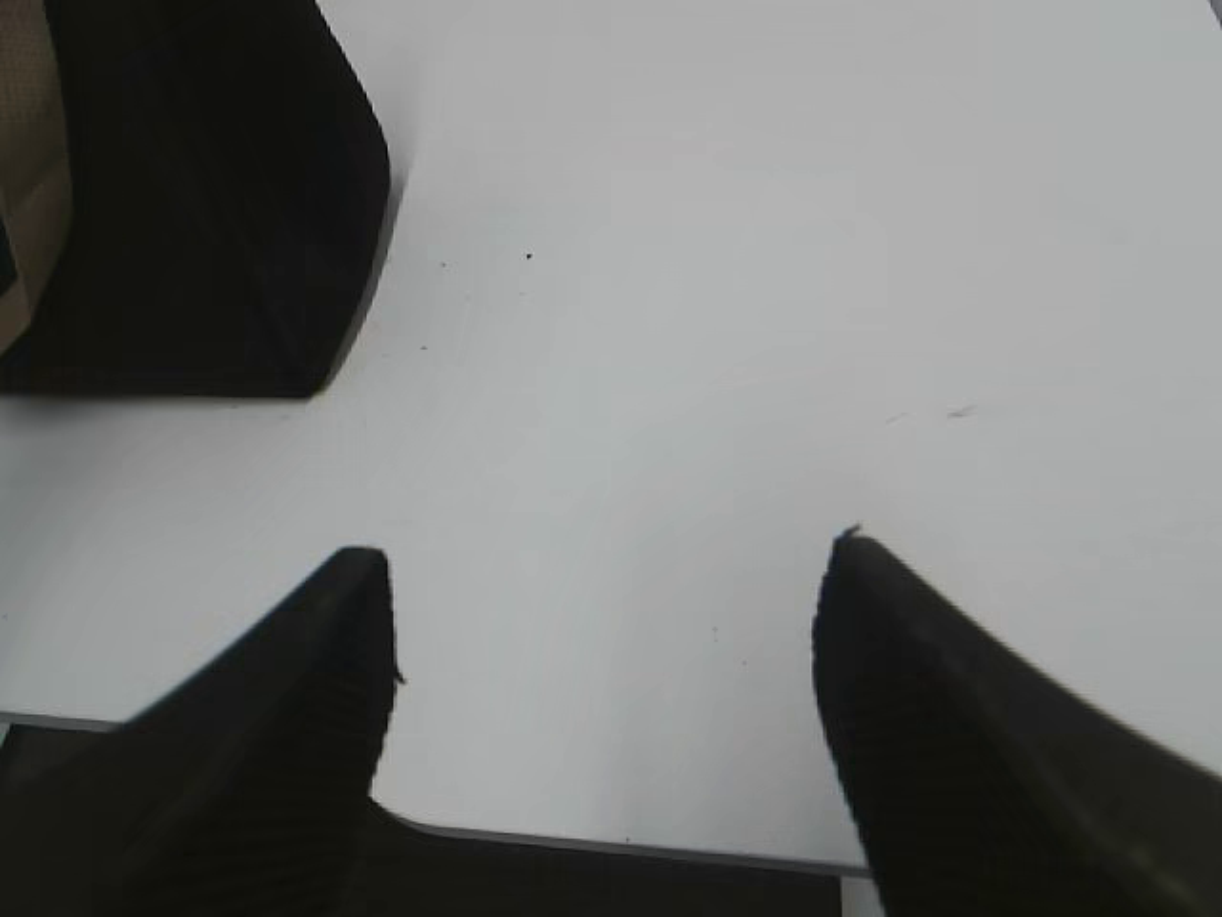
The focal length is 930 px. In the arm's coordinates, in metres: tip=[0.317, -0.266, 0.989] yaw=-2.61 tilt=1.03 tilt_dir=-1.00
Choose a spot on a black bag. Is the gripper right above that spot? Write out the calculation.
Black bag: at (193, 191)
Spot straight below the gripper: (648, 890)
Gap right in the image ≈ -0.150 m
Gap up in the image ≈ 0.213 m
Image right, in the arm's axes = (cos(yaw), sin(yaw)) = (cos(-2.61), sin(-2.61)) = (-0.862, -0.507)
Image up, in the arm's axes = (-sin(yaw), cos(yaw)) = (0.507, -0.862)
Move = gap right × image right + gap up × image up = -0.150 × (-0.862, -0.507) + 0.213 × (0.507, -0.862) = (0.237, -0.108) m
Goal = tip + move = (0.317, -0.266) + (0.237, -0.108) = (0.554, -0.374) m
Length of the move = √(0.237² + (-0.108)²) = 0.260 m
Lined up (within 0.02 m)? 0.260 ≥ 0.02, so no
